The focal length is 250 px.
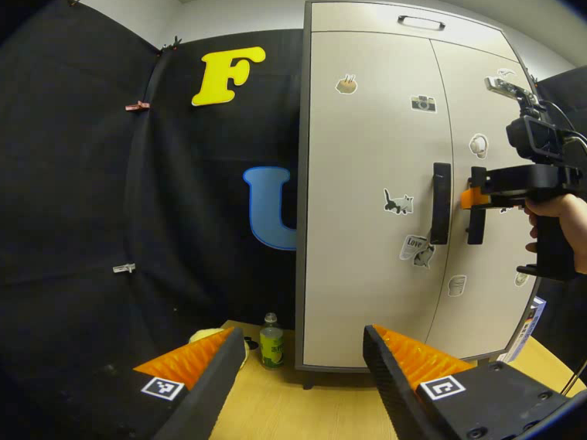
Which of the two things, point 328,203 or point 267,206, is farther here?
point 267,206

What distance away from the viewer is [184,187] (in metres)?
0.79

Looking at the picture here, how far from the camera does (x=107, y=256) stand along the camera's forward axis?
2.279ft

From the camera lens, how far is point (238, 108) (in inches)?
29.40

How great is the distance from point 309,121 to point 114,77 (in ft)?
2.72

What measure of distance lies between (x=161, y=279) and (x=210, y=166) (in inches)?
20.99

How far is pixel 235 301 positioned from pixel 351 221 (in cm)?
64.1

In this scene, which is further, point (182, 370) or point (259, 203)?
point (259, 203)

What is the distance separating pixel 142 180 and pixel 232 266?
49.1 centimetres

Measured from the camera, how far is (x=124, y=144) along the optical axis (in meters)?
0.73

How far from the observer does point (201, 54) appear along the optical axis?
74.0 centimetres

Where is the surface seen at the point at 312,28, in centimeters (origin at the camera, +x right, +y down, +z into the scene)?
(3.6, -44.6, 36.1)

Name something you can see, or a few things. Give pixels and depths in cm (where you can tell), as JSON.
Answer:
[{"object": "small green bottle", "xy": [270, 342], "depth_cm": 57.1}, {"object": "wooden table", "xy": [302, 420]}, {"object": "flat box", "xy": [527, 327]}, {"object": "tall beige double-door cabinet", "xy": [372, 165], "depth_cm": 37.6}]

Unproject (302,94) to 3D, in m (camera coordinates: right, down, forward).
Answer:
(0.014, -0.247, 0.380)

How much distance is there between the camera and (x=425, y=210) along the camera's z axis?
0.37 m

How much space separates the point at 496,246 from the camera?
0.35m

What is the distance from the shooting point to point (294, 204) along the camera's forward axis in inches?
29.68

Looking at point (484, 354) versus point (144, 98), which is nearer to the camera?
point (484, 354)
